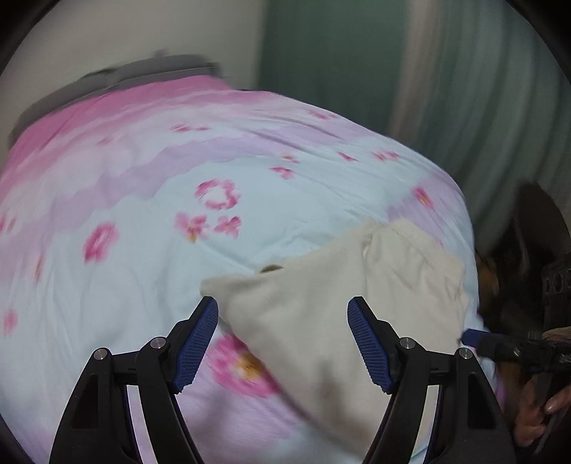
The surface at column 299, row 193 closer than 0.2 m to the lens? No.
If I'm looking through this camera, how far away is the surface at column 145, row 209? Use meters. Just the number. 0.281
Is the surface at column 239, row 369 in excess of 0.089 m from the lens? Yes.
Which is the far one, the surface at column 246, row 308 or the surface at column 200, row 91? surface at column 200, row 91
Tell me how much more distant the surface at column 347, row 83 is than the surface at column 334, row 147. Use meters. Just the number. 0.814
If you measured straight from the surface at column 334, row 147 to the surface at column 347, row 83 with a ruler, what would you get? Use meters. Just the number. 1.361
